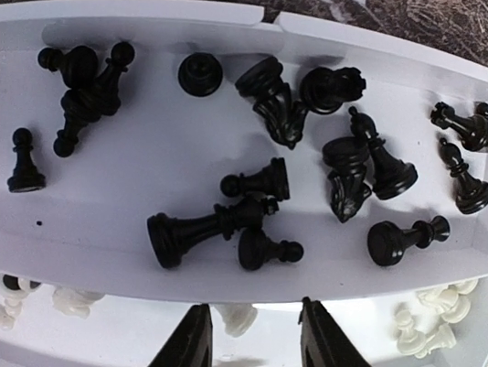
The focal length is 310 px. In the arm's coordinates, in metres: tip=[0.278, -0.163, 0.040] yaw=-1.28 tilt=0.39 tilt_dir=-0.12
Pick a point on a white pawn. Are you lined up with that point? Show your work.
White pawn: pixel (239, 316)
Going straight down, the gripper lands at: (245, 282)
Gap right in the picture ≈ -0.004 m
Gap up in the picture ≈ -0.008 m
Picture right, in the arm's axes = (cos(yaw), sin(yaw)) = (cos(-1.28), sin(-1.28)) = (0.287, -0.958)
Picture up, in the arm's axes = (-sin(yaw), cos(yaw)) = (0.958, 0.287)
Move = gap right × picture right + gap up × picture up = -0.004 × (0.287, -0.958) + (-0.008) × (0.958, 0.287) = (-0.009, 0.002) m
New position = tip + move = (0.278, -0.163) + (-0.009, 0.002) = (0.269, -0.161) m
Distance to move = √((-0.009)² + 0.002²) = 0.009 m
Lined up (within 0.02 m)? 0.009 < 0.02, so yes
